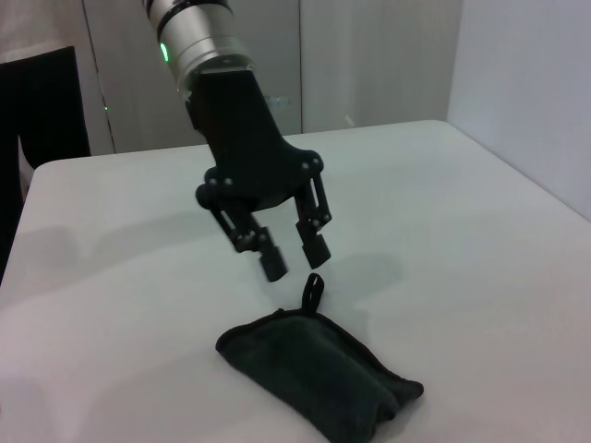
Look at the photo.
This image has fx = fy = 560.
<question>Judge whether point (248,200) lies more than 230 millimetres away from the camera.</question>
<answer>yes</answer>
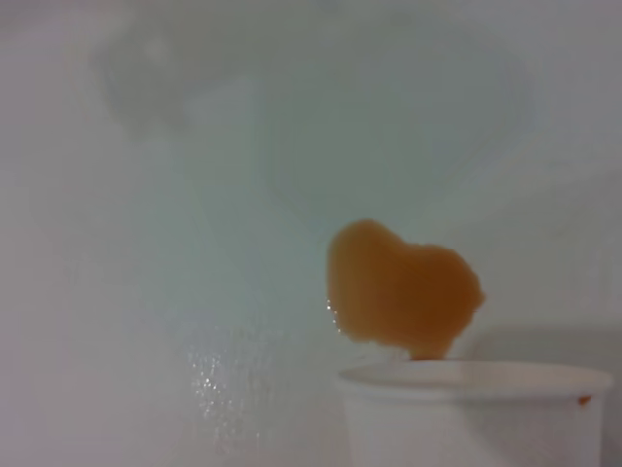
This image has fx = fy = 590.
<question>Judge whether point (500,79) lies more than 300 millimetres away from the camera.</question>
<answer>no</answer>
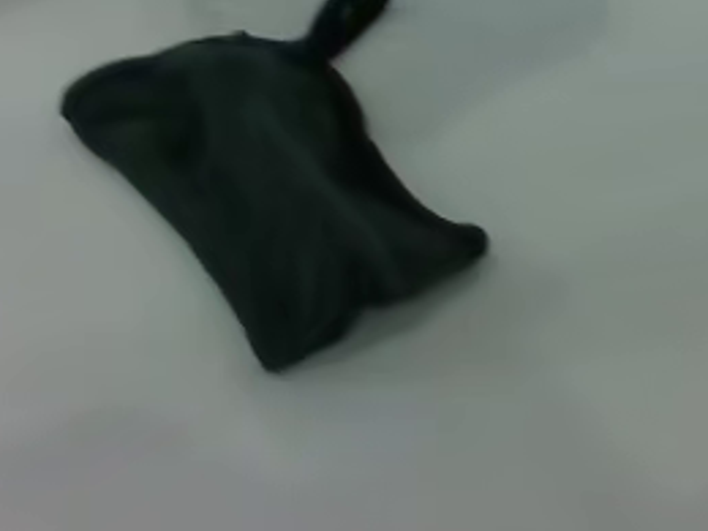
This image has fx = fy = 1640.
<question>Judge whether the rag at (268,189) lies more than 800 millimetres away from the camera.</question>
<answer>no</answer>
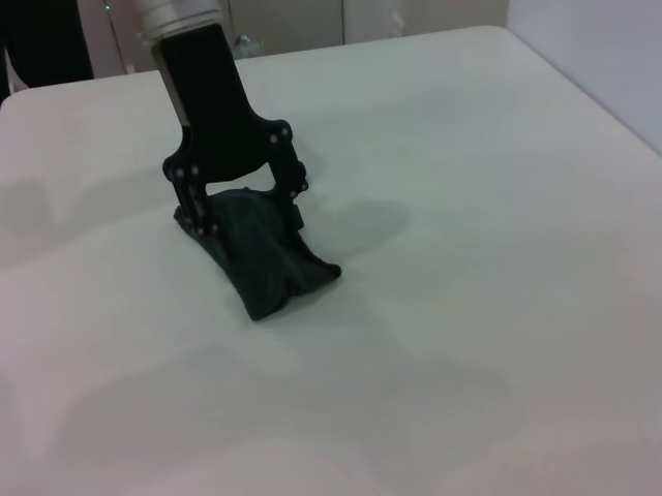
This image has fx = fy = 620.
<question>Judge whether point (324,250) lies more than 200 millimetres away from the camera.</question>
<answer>yes</answer>
